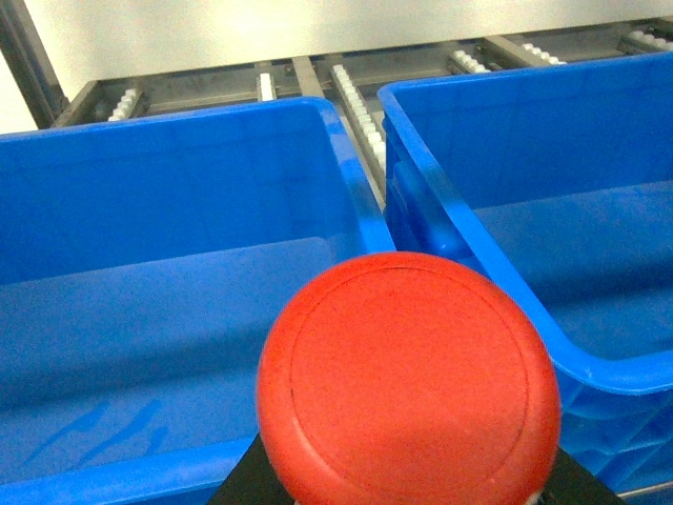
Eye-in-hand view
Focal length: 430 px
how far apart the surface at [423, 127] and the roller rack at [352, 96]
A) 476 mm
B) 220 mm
A)
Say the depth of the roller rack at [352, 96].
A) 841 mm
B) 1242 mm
A)
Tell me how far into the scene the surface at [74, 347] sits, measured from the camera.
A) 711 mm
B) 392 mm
B)
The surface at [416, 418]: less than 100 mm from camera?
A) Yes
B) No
A)
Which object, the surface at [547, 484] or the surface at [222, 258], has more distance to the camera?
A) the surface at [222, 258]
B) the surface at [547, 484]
A)
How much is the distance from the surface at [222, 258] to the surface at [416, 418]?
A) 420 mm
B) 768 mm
A)
